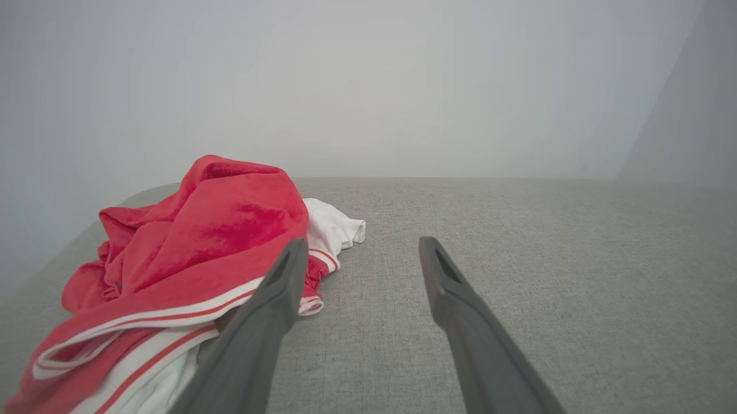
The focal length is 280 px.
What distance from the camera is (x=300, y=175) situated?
60.8cm

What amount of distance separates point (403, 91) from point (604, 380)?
488 mm

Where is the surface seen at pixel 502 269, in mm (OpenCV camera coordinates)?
(124, 65, 258)

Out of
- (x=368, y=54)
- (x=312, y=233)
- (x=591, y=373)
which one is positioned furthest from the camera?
(x=368, y=54)

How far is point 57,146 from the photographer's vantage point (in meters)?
0.544

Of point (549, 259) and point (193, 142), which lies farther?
point (193, 142)

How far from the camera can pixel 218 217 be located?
0.226m

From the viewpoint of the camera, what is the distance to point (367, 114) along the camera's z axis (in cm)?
55.1

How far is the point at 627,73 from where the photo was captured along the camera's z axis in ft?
1.802

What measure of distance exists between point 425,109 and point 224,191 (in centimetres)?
42.2

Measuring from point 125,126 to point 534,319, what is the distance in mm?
717

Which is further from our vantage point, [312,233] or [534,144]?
[534,144]

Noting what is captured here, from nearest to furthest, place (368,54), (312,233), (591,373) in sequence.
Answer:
(591,373) → (312,233) → (368,54)

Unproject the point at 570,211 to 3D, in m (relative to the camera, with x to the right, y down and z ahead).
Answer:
(0.249, 0.015, 0.340)

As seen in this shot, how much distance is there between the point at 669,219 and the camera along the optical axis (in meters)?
0.330

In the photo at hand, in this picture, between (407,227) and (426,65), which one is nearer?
(407,227)

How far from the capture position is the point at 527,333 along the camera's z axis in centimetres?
20.8

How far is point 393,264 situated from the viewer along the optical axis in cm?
26.3

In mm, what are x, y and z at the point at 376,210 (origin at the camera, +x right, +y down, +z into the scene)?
(12, 14, 342)

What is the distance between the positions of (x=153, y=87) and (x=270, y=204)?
0.430 m

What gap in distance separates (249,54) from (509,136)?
20.85 inches

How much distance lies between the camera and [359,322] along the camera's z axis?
21.4 cm

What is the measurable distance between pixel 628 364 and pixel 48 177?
965 millimetres
